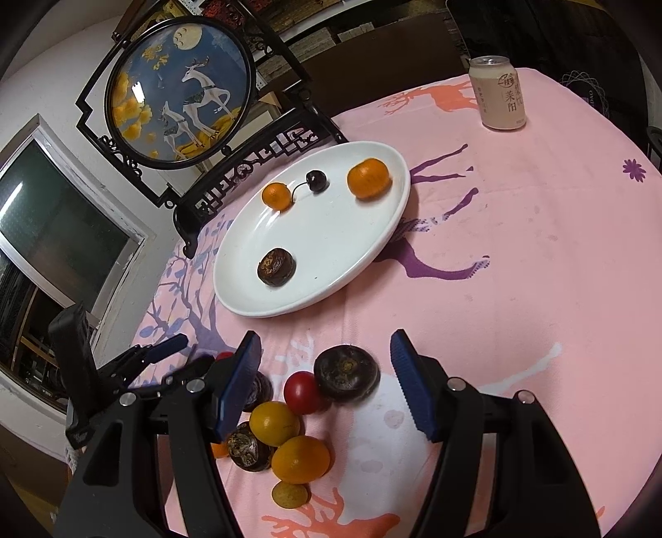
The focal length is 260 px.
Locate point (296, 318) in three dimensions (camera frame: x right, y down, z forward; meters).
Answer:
(-0.029, 0.044, 0.230)

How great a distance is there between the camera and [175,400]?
0.06m

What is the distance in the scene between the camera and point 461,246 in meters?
0.18

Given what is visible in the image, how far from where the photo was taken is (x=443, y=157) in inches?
9.73

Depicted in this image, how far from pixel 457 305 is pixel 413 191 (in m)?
0.13

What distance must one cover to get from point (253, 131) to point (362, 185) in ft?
3.71

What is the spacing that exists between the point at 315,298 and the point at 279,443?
0.366 feet

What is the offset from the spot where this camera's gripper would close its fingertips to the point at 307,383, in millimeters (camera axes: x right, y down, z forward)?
(-15, 40, 32)

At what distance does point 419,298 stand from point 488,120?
249 mm

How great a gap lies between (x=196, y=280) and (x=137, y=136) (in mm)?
314

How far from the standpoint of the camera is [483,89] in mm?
193

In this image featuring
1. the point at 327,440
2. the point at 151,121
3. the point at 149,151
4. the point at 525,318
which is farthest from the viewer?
the point at 149,151

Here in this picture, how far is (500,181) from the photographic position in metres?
0.19

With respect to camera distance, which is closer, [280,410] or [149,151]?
[280,410]

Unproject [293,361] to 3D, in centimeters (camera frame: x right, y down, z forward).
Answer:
(-2.9, 7.7, 20.5)

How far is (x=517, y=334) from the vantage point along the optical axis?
0.408 feet

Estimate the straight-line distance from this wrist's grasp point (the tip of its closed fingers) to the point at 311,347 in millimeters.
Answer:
81

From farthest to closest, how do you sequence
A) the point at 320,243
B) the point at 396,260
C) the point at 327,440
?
the point at 320,243 → the point at 396,260 → the point at 327,440

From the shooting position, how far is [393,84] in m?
0.80

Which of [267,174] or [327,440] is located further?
[267,174]

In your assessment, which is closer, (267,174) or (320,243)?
(320,243)

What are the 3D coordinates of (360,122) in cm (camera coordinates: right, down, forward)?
(6.1, -27.5, 41.5)

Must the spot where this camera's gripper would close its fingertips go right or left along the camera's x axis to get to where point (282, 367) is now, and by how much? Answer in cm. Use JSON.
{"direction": "left", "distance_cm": 4.0}

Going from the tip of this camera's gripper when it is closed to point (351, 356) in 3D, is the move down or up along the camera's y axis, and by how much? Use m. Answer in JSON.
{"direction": "down", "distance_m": 0.021}

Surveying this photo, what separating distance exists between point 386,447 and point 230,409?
0.11m

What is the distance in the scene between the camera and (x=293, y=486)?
125 mm

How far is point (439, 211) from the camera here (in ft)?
0.69
